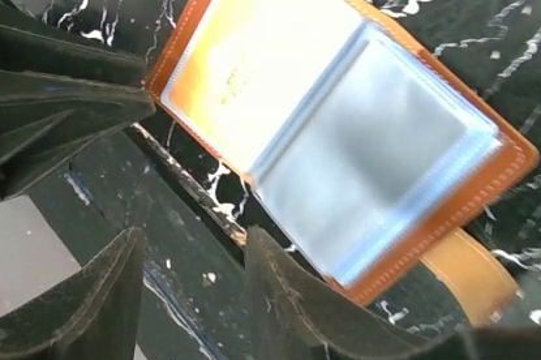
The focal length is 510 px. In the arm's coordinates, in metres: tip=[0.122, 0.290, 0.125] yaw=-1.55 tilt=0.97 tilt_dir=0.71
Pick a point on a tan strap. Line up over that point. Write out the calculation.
Tan strap: at (472, 274)
Spot straight below the gripper: (347, 189)
Offset right in the image ≈ 0.049 m
Offset up in the image ≈ -0.028 m
Image right, in the arm's axes = (cos(yaw), sin(yaw)) = (cos(-1.55), sin(-1.55)) = (0.021, -1.000)
Image up, in the arm's axes = (-sin(yaw), cos(yaw)) = (1.000, 0.021)
Move = offset right · image right + offset up · image up = 0.049 · (0.021, -1.000) + (-0.028) · (1.000, 0.021) = (-0.027, -0.050) m
New position = tip + move = (0.122, 0.290) + (-0.027, -0.050) = (0.095, 0.240) m
Length of the move = √((-0.027)² + (-0.050)²) = 0.057 m
Lined up to begin with (within 0.02 m)? 0.057 ≥ 0.02, so no
